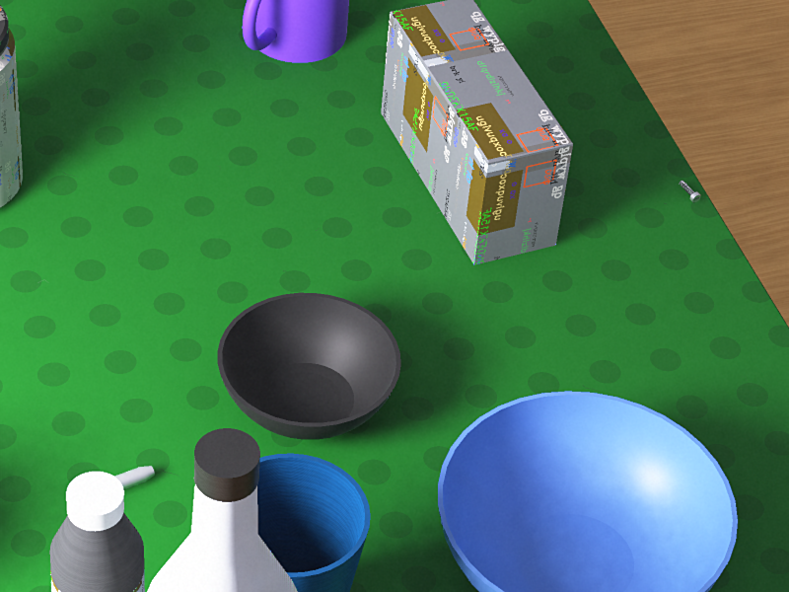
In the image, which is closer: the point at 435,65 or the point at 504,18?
the point at 435,65

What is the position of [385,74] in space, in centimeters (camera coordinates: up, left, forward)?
(16.1, 0.7, 163.1)

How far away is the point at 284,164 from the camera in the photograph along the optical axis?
161.2 cm

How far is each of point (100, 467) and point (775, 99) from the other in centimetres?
178.0

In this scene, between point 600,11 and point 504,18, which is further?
point 600,11

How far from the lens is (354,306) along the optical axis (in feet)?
4.779

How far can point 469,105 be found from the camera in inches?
60.03

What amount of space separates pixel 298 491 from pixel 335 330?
199mm

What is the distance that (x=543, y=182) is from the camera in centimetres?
152.0

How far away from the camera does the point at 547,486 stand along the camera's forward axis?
1.403 metres

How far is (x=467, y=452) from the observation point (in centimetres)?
137.1

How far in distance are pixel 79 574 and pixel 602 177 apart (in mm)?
585

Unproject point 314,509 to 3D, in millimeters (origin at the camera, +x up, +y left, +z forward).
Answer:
(-123, 46, 1296)

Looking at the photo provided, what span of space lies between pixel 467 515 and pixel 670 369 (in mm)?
209

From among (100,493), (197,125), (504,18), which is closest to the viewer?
(100,493)

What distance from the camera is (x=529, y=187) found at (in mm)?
1519

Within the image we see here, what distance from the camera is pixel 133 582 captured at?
3.981 ft
